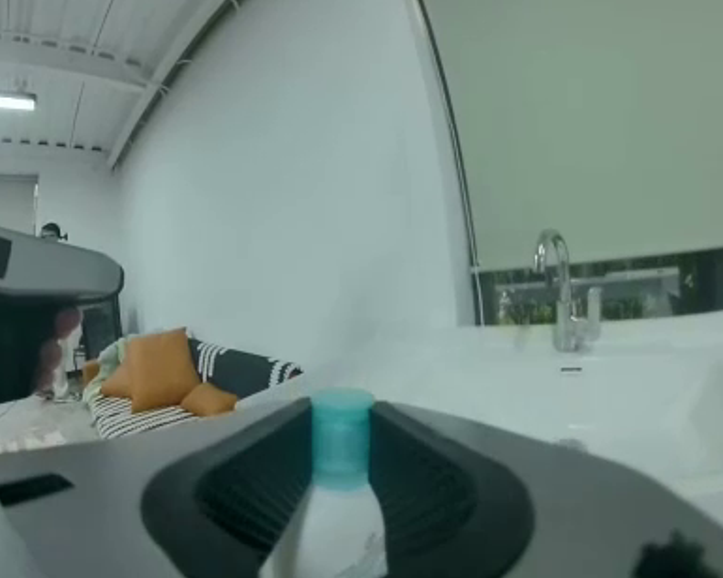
From the camera's point of view, which is nearer: pixel column 564, row 167 or pixel column 141, row 98?
A. pixel column 564, row 167 B. pixel column 141, row 98

A. pixel column 564, row 167

camera to pixel column 215, row 323 longer than camera to pixel column 579, row 228?
A. Yes B. No

A. Yes

Report the point-to-point distance between pixel column 408, row 66 and pixel column 564, row 167.
A. 12.4 inches B. 21.1 inches

B. 21.1 inches

what depth is pixel column 109, row 231 at
A. 103.9 inches B. 63.8 inches

A. 103.9 inches

How far away does pixel column 400, row 385 sit from the point where this was shot?
A. 22.0 inches B. 136.6 inches C. 40.4 inches D. 74.3 inches

A. 22.0 inches

Let me know the depth of pixel column 408, row 66.
A. 26.8 inches B. 43.1 inches

A. 26.8 inches

Could you tell me how far apart pixel column 579, row 228 and pixel column 141, row 98 really are?
A. 67.5 inches B. 118.4 inches C. 364.7 inches D. 207.8 inches

B. 118.4 inches

How far would I have to move to get from pixel column 215, row 323 to pixel column 400, row 385 in a straight line?
A. 25.1 inches B. 48.3 inches

B. 48.3 inches

